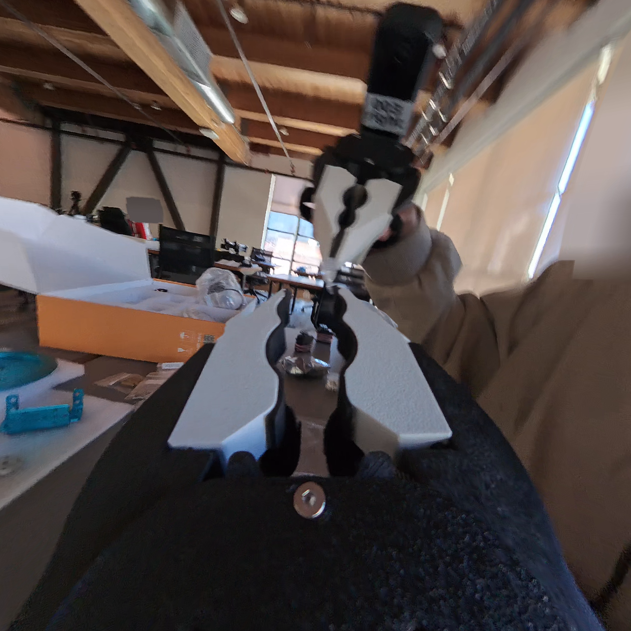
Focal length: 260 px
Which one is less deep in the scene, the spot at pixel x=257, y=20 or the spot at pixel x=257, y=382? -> The closer one is the spot at pixel x=257, y=382.
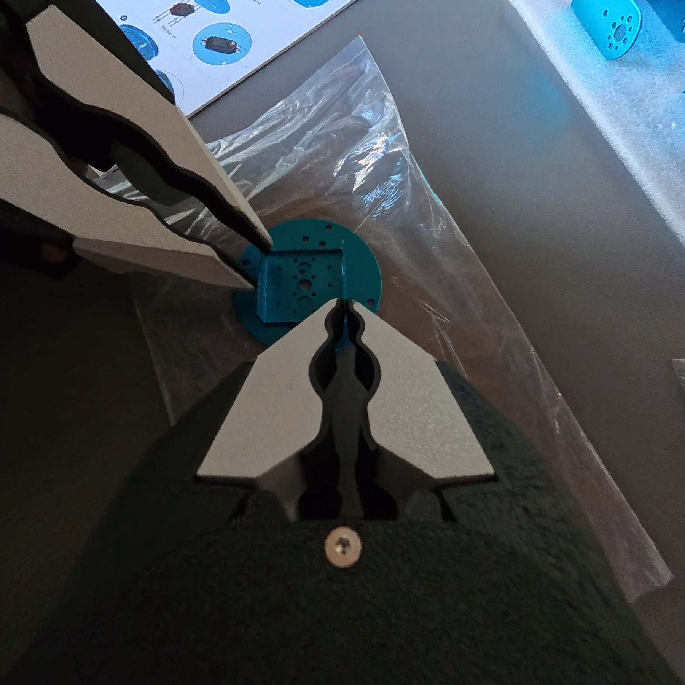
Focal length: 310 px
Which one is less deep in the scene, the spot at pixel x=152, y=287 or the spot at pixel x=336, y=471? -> The closer one is the spot at pixel x=336, y=471.
